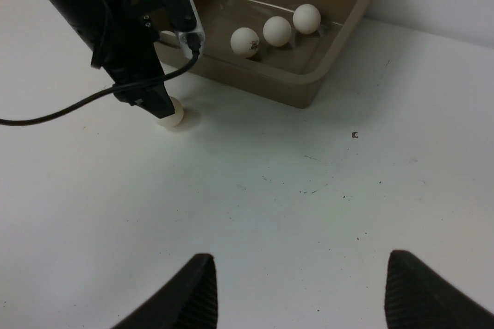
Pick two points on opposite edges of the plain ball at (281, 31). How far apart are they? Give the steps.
Physical size: about 3.9 cm
Endpoints: (263, 29), (291, 33)
Apparent size = sqrt((291 - 263)^2 + (33 - 29)^2) = 28 px
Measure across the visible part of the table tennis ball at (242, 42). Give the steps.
Physical size: about 4.0 cm
Endpoints: (230, 42), (259, 42)
Apparent size = 259 - 230 = 29 px
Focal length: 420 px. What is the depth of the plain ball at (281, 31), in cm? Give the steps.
Distance = focal length * physical size / apparent size = 420 * 3.9 / 28 = 58.5 cm
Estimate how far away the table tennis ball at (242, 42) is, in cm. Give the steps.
Distance = focal length * physical size / apparent size = 420 * 4.0 / 29 = 57.9 cm
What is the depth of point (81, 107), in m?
0.584
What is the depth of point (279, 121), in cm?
54.8
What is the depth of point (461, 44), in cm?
59.1
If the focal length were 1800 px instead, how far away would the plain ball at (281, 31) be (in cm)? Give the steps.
Distance = focal length * physical size / apparent size = 1800 * 3.9 / 28 = 250.7 cm
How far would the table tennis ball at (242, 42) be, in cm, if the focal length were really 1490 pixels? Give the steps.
Distance = focal length * physical size / apparent size = 1490 * 4.0 / 29 = 205.5 cm
